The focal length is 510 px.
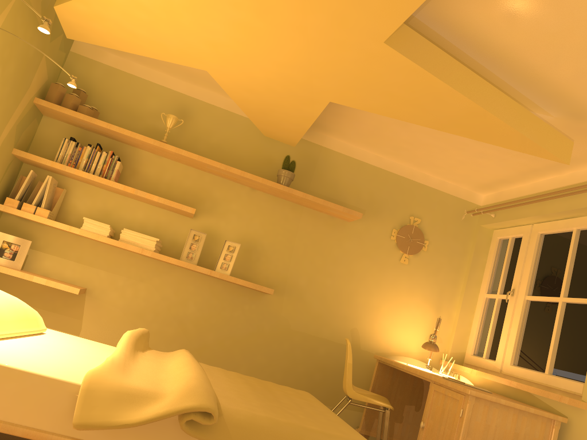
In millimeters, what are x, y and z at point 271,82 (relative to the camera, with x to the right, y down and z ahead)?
(-137, -855, 3153)

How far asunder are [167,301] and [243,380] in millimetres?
1490

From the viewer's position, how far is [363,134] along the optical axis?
13.7 ft

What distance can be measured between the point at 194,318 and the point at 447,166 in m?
2.45

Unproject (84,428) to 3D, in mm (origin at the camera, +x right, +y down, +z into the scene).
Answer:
(-693, 693, 1686)

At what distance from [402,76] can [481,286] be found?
2.59m

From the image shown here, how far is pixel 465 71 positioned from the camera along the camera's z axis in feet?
8.66

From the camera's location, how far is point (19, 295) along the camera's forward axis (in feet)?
12.3

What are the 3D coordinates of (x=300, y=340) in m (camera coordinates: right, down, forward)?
(0.06, 1.00, 4.20)

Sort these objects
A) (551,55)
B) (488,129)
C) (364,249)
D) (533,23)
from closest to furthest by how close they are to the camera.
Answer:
1. (533,23)
2. (551,55)
3. (488,129)
4. (364,249)

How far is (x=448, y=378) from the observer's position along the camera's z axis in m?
3.39

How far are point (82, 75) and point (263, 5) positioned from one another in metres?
2.26

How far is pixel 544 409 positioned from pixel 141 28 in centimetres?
342

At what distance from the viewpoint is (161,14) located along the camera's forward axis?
274cm

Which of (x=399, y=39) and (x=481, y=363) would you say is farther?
(x=481, y=363)

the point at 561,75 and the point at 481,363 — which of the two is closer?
the point at 561,75

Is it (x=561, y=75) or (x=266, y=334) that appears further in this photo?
(x=266, y=334)

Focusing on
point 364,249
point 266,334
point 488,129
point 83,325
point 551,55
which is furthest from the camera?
point 364,249

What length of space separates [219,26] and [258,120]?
1218 mm

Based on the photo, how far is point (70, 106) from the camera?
373cm

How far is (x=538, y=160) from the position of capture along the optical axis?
369 cm

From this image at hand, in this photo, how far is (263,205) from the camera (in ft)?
14.0

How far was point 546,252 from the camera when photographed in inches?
155
